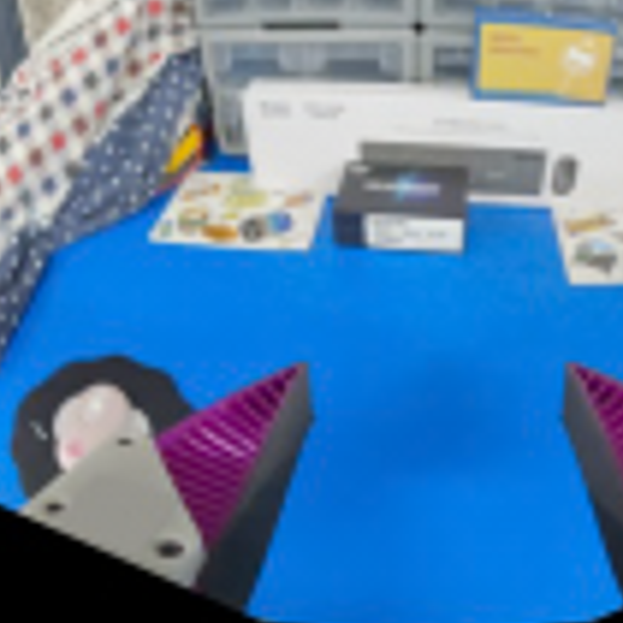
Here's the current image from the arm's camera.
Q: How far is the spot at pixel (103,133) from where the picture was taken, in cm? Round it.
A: Roughly 60 centimeters.
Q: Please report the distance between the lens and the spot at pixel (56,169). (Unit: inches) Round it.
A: Roughly 23 inches.
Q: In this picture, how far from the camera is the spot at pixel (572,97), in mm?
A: Roughly 470 millimeters.
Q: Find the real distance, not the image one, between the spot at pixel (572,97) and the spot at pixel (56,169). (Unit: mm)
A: Roughly 624 millimeters.
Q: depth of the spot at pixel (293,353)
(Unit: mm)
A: Roughly 496 millimeters.
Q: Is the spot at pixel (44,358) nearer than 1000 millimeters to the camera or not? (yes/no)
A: Yes.
